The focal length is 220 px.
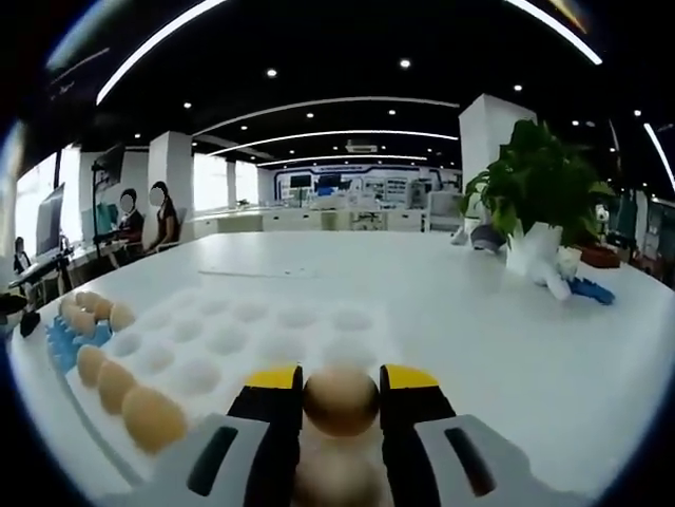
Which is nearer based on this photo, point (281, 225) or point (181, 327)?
point (181, 327)

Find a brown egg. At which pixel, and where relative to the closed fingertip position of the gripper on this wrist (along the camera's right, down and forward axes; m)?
[340, 399], offset (-0.012, 0.004, -0.044)

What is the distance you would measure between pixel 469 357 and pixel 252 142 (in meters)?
6.601

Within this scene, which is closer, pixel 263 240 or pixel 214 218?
pixel 263 240

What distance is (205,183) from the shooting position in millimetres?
5135

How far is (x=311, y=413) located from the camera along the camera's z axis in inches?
3.34

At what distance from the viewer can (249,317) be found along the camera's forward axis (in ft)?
0.724

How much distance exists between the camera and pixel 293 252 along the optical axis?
0.636 metres

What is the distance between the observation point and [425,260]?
532 millimetres

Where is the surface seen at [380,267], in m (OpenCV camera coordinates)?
(0.085, 0.012, 0.484)

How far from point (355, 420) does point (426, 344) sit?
158 millimetres

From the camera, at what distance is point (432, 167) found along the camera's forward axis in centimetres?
532.1

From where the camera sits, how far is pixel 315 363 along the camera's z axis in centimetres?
15.7

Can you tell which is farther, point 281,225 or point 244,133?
point 244,133

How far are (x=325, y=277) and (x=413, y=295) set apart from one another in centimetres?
17.6

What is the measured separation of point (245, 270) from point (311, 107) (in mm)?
4422

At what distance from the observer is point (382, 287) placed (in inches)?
14.68

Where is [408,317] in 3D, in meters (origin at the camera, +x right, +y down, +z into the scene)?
(0.086, 0.070, 0.271)
